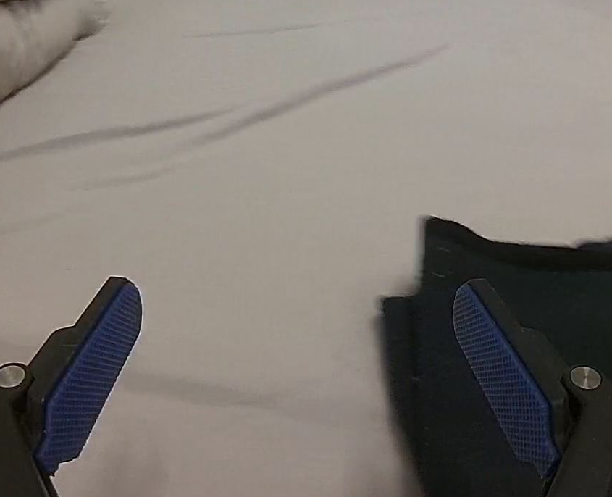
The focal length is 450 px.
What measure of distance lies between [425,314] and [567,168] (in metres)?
0.23

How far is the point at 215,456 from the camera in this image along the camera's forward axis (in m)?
0.20

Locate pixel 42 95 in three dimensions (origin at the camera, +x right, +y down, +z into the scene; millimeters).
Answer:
(-352, -187, 491)

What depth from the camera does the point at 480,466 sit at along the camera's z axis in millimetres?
170

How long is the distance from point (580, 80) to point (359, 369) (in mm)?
522

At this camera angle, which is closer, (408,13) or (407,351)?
(407,351)

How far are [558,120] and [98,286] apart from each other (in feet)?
1.52

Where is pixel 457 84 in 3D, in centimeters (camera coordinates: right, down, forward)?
(18.1, -18.8, 47.9)

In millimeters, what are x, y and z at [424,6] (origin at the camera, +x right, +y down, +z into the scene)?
(232, -458, 744)

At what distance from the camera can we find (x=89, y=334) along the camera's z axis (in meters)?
0.09

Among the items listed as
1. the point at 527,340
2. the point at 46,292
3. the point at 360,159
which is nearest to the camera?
the point at 527,340

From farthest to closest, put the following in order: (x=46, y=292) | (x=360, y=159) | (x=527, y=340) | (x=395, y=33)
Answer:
(x=395, y=33)
(x=360, y=159)
(x=46, y=292)
(x=527, y=340)

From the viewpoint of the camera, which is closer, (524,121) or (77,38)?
(524,121)

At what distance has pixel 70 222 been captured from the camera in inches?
12.44

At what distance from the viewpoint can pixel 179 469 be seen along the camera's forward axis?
190mm

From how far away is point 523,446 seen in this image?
81 millimetres

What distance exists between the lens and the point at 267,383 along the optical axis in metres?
0.23

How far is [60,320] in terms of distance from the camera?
0.25 metres

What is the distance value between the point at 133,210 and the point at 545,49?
2.091 ft

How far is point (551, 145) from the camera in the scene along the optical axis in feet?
1.24

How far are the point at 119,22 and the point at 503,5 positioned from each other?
80.4 centimetres

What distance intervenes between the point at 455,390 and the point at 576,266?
0.12 meters

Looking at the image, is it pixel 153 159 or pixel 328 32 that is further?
pixel 328 32
